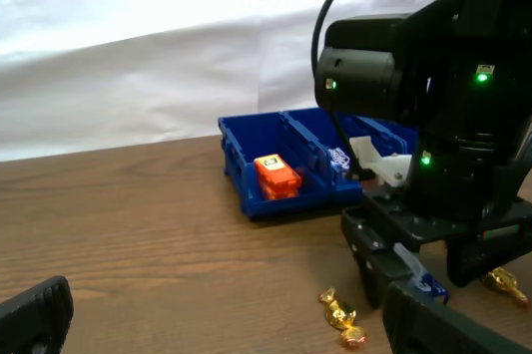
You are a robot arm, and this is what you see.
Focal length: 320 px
How far do the fingertips need to slide left or right to match up with the blue tray at x=292, y=134?
a: left by 3.0 inches
b: right by 3.0 inches
b
How far do the fingertips need to slide left or right to match up with the gold candy at x=499, y=279?
a: left by 9.6 inches
b: right by 9.6 inches
b
remaining fingertip advance to the gold candy at x=499, y=279?
a: 6.5 inches
b: 13.1 inches
a
